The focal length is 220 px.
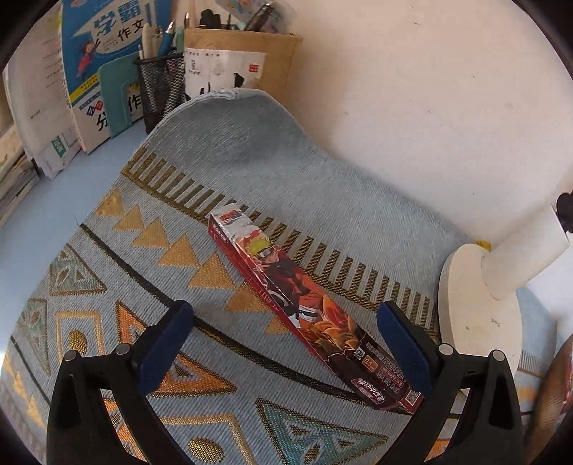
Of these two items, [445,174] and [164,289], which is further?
[445,174]

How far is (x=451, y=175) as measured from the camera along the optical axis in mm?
166

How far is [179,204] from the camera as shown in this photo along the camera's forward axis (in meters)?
0.153

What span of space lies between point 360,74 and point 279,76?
0.072 m

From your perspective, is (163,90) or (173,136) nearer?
(173,136)

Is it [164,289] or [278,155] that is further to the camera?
[278,155]

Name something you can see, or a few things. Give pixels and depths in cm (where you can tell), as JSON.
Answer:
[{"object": "patterned blue mat", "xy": [107, 286], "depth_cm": 10.7}, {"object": "long red Naruto pen box", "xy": [304, 300], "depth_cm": 11.3}, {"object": "brown box", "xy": [251, 61], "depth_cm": 11.6}, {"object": "mesh pen cup", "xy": [163, 86]}]

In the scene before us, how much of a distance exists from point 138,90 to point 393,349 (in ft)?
1.188

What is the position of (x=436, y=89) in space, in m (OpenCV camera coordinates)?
(0.130, -0.127, 0.120)

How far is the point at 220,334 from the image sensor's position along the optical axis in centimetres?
11.0

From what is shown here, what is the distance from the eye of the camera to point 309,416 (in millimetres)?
91

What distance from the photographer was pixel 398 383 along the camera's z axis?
91 millimetres

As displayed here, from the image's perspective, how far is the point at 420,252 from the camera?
0.558ft

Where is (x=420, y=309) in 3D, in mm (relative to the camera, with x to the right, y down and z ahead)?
(105, 54, 140)

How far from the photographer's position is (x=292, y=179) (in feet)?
0.614

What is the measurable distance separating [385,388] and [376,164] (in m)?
0.201

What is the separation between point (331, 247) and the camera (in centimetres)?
15.6

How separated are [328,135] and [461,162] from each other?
141mm
